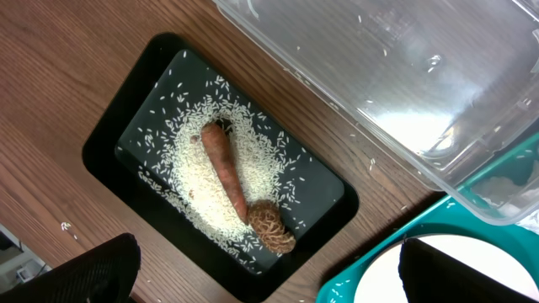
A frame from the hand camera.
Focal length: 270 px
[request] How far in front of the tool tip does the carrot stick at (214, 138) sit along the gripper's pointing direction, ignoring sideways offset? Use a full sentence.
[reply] Moving straight along its axis, the tool tip reaches the level of the carrot stick at (214, 138) after 202 millimetres.
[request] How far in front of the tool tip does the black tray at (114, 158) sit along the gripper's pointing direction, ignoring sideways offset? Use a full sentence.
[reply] Moving straight along its axis, the tool tip reaches the level of the black tray at (114, 158) after 236 millimetres.
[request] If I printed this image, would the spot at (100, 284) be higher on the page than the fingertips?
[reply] Nope.
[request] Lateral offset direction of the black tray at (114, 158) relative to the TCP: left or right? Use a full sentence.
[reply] To grasp the black tray at (114, 158), the jaws have to slide left.
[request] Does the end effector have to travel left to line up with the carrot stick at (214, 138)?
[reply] yep
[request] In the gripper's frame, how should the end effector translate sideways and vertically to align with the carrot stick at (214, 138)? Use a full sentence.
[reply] The in-plane displacement from the gripper axis to the carrot stick at (214, 138) amounts to 60 millimetres to the left and 44 millimetres down.
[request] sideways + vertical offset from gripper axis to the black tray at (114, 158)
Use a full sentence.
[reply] Aligning the claw with the black tray at (114, 158) in the end effector's frame takes 197 millimetres to the left and 87 millimetres down.
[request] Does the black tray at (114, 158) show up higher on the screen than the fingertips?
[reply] Yep.
